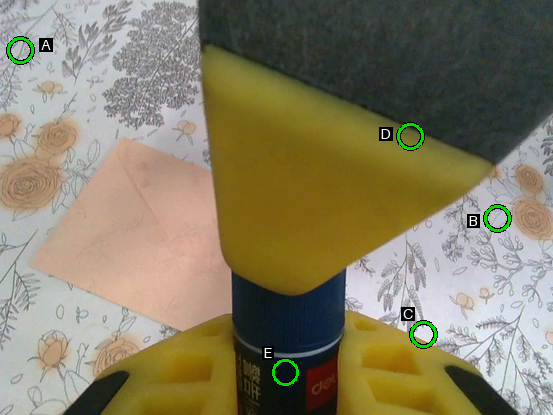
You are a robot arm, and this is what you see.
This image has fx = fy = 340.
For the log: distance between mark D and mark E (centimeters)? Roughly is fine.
6
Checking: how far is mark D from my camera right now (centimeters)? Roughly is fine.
3
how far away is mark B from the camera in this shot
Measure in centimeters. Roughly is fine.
28
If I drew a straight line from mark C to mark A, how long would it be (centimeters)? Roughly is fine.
39
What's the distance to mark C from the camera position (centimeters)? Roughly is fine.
23
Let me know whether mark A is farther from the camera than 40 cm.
no
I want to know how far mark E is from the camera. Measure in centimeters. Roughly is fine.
7
